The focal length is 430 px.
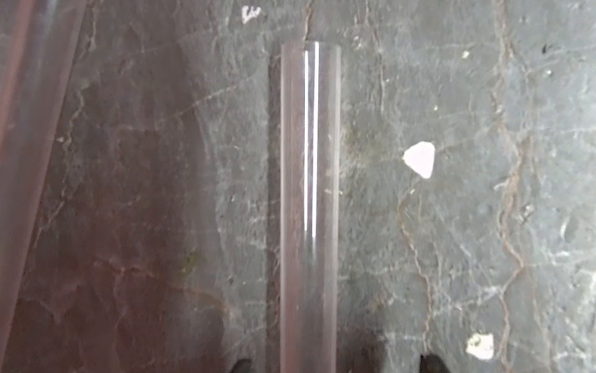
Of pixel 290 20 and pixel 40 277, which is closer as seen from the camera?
pixel 290 20

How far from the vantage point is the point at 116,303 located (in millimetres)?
140

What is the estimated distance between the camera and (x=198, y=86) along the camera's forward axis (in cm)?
12.5

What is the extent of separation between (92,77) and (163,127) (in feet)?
0.09

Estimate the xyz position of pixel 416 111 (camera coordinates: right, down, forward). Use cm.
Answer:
(3.2, -1.9, 11.2)

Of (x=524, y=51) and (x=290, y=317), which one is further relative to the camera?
(x=290, y=317)

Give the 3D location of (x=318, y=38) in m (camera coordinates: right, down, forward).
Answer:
(0.006, -0.038, 0.116)

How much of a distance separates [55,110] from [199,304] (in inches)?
2.71

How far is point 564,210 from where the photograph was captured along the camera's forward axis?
10.7 centimetres

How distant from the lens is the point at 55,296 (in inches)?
5.68

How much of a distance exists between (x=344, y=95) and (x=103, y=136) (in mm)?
73

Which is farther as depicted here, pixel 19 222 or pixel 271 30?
pixel 19 222

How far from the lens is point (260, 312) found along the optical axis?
0.425 ft

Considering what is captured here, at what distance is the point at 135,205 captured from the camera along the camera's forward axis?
0.14 meters

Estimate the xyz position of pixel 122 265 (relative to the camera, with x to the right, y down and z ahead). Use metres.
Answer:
(-0.051, 0.021, 0.138)

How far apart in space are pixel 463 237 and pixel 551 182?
2.6 cm

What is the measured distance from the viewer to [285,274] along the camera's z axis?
126 millimetres

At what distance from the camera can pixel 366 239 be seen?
0.12m

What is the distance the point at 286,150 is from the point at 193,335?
2.26 inches

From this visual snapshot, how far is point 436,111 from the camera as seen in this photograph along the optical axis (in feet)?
0.36

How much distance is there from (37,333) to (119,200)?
4.8 centimetres
